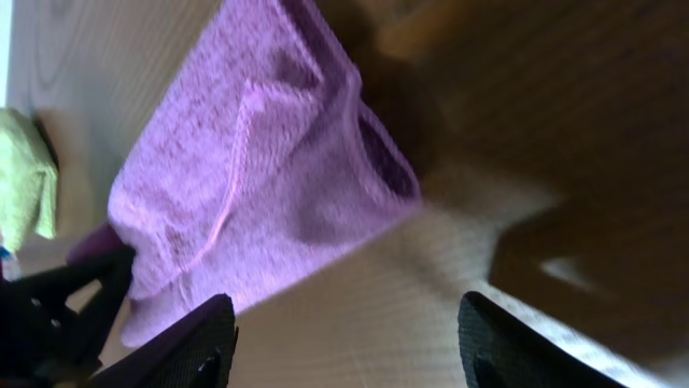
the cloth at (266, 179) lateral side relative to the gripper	Left
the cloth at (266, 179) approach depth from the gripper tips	6.1 cm
